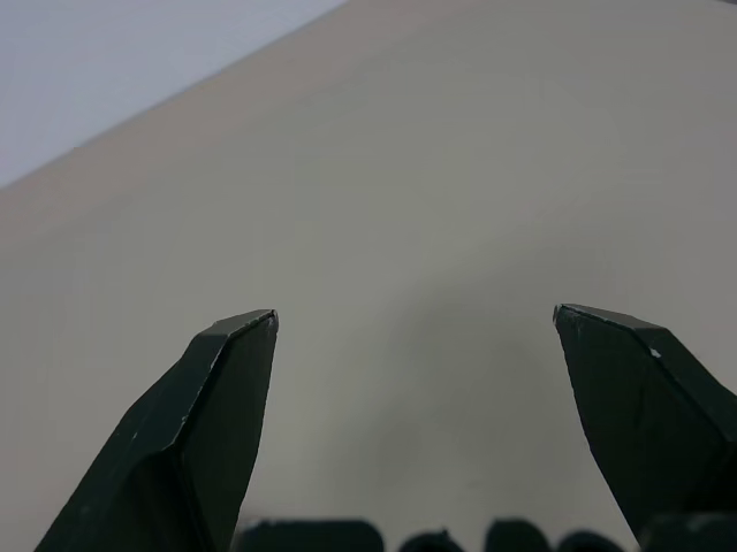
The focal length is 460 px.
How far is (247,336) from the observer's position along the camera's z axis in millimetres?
81

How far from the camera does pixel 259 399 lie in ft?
0.289

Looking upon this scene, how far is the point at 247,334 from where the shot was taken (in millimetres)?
81

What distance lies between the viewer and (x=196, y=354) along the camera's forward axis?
0.236ft

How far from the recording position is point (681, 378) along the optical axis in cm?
6.6

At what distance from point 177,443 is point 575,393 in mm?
77

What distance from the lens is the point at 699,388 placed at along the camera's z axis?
65 mm

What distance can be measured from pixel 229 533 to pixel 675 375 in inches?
2.86

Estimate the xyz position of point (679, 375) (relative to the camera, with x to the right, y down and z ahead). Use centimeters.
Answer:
(4.7, 1.5, 6.7)

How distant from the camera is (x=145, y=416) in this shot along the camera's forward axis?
0.062 meters

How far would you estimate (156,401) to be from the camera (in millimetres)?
64

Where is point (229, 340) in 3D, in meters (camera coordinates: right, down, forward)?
(-0.022, 0.011, 0.076)

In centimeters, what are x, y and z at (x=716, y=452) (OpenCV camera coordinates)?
(4.7, 2.3, 5.9)

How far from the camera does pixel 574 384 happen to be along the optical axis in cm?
9.5
